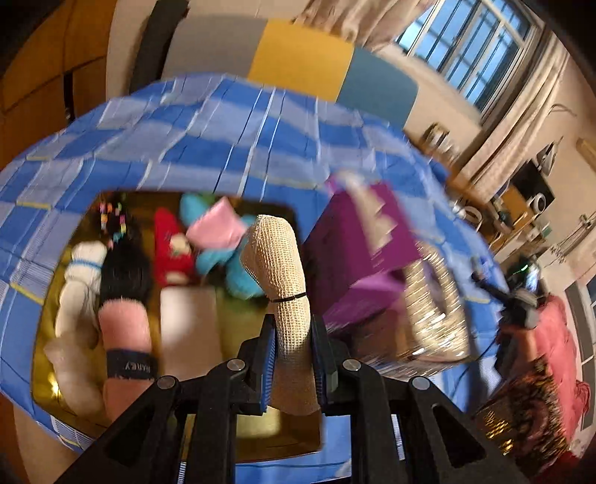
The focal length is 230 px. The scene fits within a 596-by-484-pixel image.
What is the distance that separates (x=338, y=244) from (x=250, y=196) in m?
0.218

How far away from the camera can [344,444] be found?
179 millimetres

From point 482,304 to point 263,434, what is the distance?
1.920ft

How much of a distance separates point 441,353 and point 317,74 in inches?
38.82

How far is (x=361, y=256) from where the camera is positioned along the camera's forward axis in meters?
0.163

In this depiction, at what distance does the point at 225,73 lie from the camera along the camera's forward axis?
25.45 inches

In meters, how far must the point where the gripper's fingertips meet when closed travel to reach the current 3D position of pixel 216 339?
0.107

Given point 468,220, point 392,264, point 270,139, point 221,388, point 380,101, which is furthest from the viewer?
point 468,220

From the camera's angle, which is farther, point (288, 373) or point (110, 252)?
point (110, 252)

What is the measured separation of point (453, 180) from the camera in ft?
2.937

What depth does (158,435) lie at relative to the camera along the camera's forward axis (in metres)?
0.039

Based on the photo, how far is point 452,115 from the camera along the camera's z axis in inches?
40.68

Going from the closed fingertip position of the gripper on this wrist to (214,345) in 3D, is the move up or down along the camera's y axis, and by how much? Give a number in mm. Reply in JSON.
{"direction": "down", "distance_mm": 45}

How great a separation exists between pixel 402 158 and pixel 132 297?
755 mm

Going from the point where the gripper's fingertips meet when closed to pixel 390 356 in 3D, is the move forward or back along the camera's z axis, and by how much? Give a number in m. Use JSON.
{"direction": "forward", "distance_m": 0.045}

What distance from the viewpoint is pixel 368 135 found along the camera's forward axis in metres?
0.659

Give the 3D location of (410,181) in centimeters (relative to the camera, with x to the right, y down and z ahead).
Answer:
(35.2, -23.5, 59.0)

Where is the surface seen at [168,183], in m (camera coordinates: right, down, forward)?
(-0.201, -0.124, 0.316)

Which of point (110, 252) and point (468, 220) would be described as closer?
point (110, 252)

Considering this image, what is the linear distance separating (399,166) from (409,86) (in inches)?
24.09

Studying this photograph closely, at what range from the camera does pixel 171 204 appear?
25.8cm

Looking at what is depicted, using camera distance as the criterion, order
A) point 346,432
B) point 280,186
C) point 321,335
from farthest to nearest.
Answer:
point 280,186 → point 346,432 → point 321,335

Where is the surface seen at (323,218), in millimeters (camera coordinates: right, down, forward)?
(31, -41, 224)

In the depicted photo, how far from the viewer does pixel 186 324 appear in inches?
7.62

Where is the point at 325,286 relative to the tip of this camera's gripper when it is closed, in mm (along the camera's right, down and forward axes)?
(29, -12, 67)

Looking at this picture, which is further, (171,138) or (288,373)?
(171,138)

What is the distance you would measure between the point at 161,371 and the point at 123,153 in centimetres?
41.7
